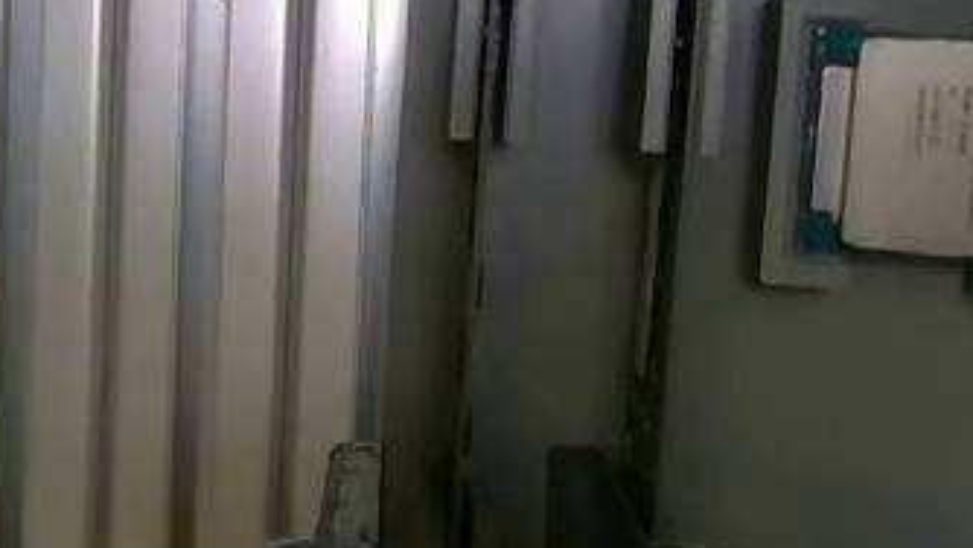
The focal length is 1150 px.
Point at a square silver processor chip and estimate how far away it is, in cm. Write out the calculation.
Pixel: (945, 141)
Endpoints: (935, 254), (953, 42)
Size in pixels = √((953 - 935)² + (254 - 42)²) = 213 px
True size ≈ 4.2 cm
Distance from the camera = focal length × true size / size in pixels = 1150 × 4.2 / 213 = 22.7 cm
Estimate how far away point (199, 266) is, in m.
0.253
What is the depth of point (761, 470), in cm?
24.1
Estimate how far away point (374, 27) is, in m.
0.248
